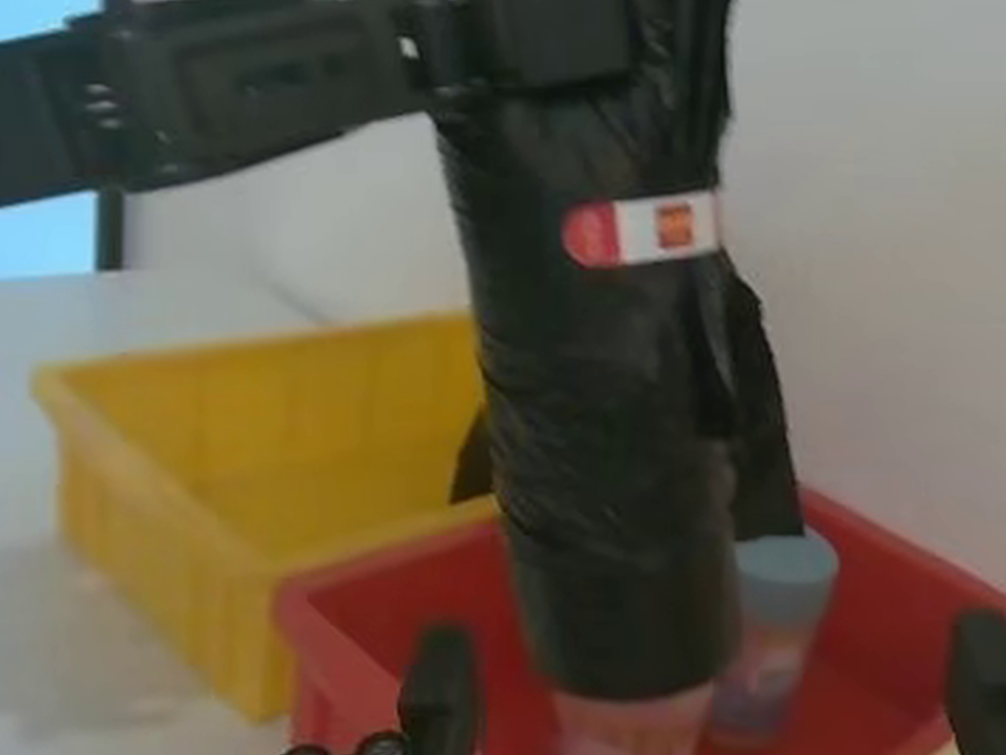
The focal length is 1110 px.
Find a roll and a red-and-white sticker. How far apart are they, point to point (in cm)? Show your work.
Roll: pixel (595, 328), depth ≈ 18.5 cm
Red-and-white sticker: pixel (643, 232), depth ≈ 18.1 cm
Gap across the image ≈ 1.7 cm
Depth gap = 18.5 - 18.1 = 0.4 cm
Distance = √(gap across the image² + depth gap²) = √(1.7² + 0.4²) = 1.7 cm
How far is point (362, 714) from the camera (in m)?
0.304
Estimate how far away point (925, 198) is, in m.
0.441
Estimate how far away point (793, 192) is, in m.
0.482
